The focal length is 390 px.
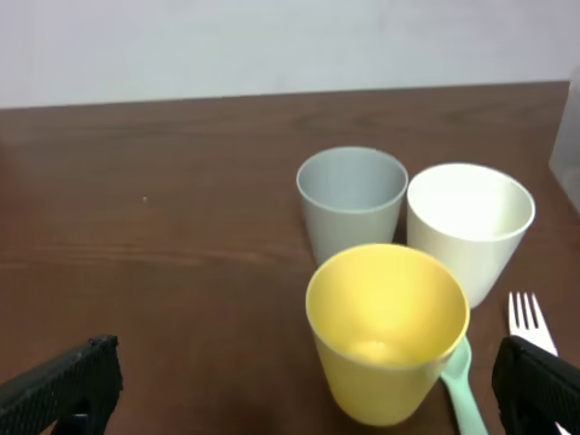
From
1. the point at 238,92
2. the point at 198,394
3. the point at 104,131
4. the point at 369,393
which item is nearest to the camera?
the point at 369,393

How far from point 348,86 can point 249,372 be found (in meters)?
0.453

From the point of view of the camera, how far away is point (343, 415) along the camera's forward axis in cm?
22.8

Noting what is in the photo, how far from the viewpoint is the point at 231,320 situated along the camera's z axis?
28.6 centimetres

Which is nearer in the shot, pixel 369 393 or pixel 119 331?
pixel 369 393

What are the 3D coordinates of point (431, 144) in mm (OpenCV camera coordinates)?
(165, -85, 450)

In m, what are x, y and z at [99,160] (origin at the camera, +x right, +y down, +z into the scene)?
(-0.231, -0.070, 0.481)

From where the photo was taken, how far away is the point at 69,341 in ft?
0.929

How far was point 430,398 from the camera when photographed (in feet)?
0.755

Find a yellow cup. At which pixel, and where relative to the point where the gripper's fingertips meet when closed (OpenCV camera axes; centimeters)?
[387,320], offset (5.9, 3.1, 14.9)

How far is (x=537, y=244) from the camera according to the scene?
0.318 m

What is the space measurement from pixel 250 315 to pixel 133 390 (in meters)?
0.089

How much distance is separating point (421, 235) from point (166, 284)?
0.659 ft

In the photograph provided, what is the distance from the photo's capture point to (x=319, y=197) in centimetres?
31.0

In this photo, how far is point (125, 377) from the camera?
0.846ft

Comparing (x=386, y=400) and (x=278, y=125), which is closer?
(x=386, y=400)

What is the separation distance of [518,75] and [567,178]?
0.263 metres

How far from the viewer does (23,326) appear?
0.296 metres
